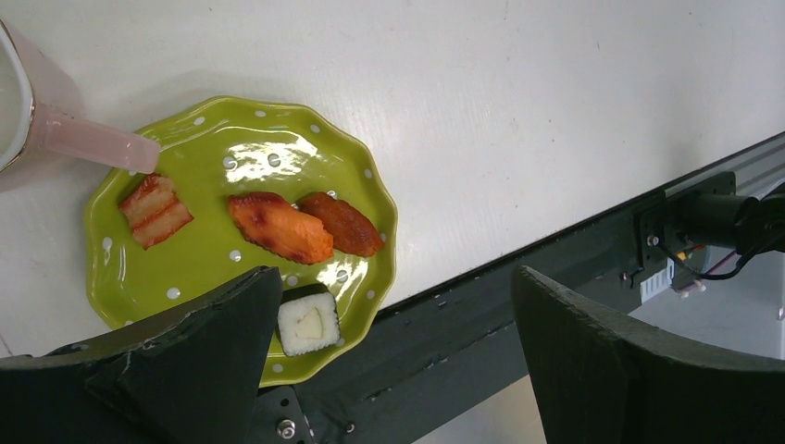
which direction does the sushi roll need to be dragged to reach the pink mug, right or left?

Left

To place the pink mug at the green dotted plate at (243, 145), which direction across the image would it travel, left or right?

Right

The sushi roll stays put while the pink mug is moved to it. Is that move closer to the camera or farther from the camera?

Farther

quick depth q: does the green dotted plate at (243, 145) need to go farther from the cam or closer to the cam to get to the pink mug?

Closer

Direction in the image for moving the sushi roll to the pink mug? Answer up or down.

Up

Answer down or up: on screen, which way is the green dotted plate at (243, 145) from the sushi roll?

Up

